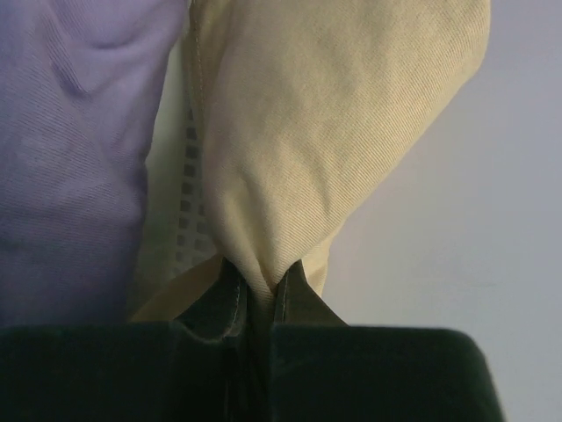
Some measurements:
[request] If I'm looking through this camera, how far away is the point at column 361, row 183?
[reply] 109 mm
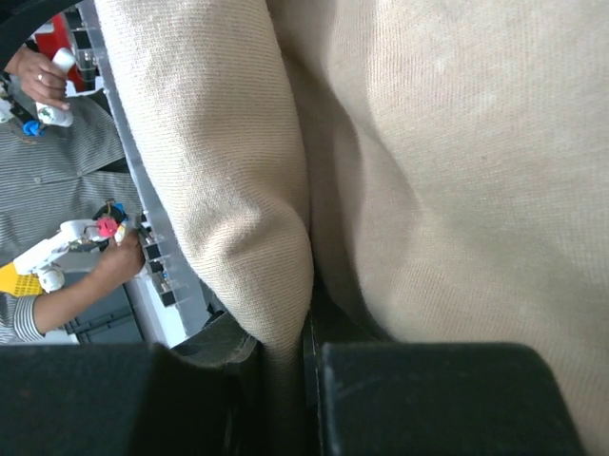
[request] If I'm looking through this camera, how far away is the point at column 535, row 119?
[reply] 63 mm
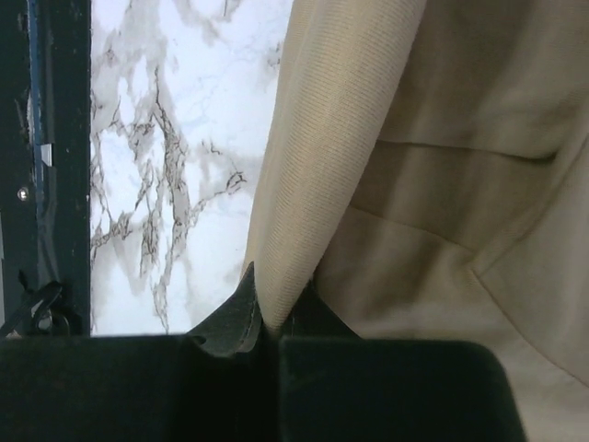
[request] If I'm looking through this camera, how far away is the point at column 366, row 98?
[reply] 76 mm
